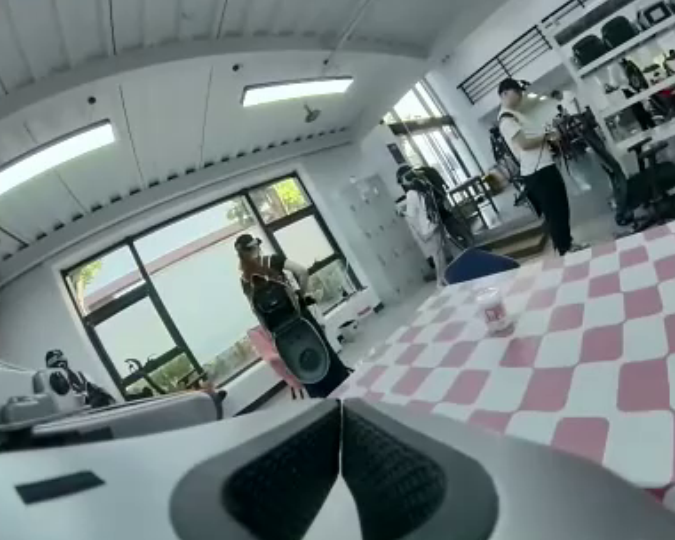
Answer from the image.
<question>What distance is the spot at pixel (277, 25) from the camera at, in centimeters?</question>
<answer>~168.1 cm.</answer>
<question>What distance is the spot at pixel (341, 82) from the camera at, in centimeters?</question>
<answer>~233.1 cm.</answer>
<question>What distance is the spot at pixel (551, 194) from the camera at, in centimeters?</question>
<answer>~184.6 cm.</answer>
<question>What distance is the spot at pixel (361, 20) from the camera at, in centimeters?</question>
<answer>~200.0 cm.</answer>
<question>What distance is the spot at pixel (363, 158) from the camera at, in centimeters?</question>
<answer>~458.3 cm.</answer>
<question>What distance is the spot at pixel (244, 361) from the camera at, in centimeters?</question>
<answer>~333.8 cm.</answer>
